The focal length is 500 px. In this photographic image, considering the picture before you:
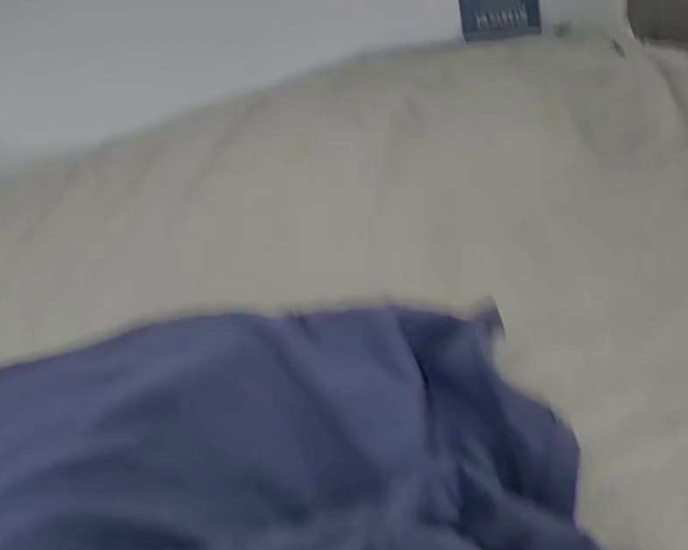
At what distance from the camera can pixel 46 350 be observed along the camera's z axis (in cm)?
46.2

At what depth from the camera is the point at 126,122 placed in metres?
1.19

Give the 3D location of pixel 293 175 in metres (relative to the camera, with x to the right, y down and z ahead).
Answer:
(-0.061, -0.116, 0.584)

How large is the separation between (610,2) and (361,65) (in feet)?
1.99

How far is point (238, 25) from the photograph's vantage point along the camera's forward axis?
1.06 meters

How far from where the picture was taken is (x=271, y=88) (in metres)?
1.00

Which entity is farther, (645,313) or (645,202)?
(645,202)

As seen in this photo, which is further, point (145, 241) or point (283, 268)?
point (145, 241)

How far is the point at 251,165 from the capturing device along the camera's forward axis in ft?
2.13

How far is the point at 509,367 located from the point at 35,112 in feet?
4.49

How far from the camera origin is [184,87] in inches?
44.88

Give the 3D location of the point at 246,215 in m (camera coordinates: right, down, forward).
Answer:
(-0.106, -0.066, 0.539)

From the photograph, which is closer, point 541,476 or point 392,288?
point 541,476

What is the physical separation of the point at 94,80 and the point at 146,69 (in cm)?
14.6

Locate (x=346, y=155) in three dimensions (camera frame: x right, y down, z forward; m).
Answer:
(0.000, -0.142, 0.590)

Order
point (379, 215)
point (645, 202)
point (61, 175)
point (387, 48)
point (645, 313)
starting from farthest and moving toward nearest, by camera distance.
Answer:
point (387, 48)
point (61, 175)
point (379, 215)
point (645, 202)
point (645, 313)

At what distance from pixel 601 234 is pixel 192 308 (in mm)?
354

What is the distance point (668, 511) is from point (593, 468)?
4.8 cm

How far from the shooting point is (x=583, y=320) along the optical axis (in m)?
0.31

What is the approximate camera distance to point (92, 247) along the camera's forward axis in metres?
0.61

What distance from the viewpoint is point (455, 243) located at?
1.331 ft

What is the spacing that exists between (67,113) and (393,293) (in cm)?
118.3

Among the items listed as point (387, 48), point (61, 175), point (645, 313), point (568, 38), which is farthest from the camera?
point (387, 48)
